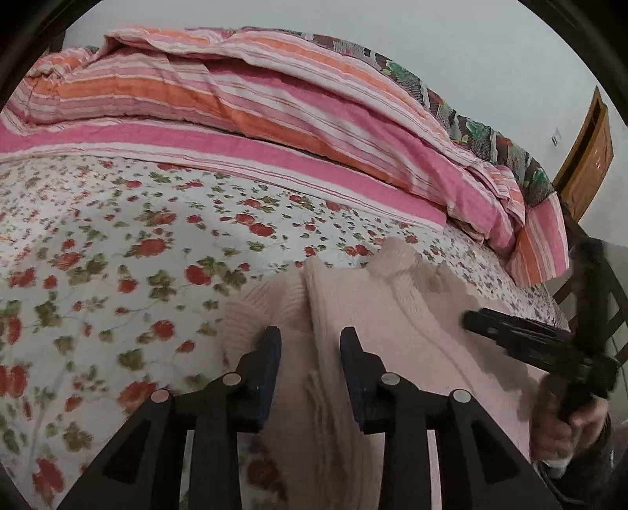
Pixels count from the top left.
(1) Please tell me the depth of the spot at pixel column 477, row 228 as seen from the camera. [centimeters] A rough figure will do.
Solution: Approximately 48 cm
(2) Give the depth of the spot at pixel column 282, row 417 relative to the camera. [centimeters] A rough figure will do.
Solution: Approximately 10 cm
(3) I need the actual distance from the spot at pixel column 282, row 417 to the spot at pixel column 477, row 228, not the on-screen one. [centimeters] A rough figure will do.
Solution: Approximately 59 cm
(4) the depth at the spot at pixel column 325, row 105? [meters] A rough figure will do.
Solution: Approximately 0.30 m
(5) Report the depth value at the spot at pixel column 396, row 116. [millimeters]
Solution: Approximately 318 mm
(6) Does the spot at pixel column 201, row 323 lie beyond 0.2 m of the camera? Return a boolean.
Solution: False
